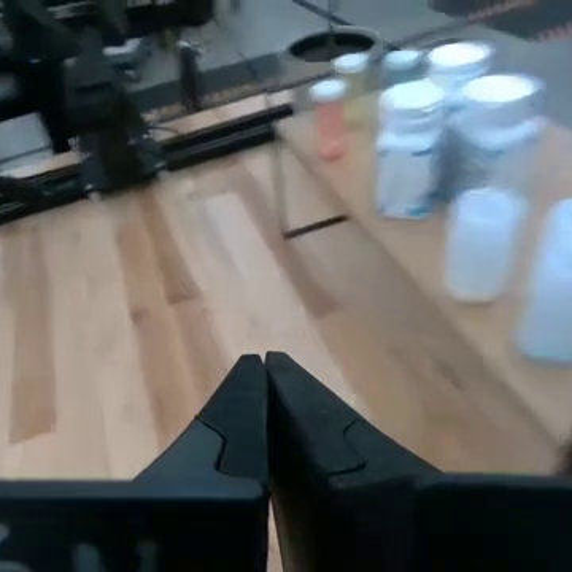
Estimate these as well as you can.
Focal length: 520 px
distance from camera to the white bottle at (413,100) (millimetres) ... 328
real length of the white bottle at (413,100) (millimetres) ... 91
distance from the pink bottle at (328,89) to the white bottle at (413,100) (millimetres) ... 112
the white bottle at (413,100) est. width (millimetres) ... 38
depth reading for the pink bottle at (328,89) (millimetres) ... 425
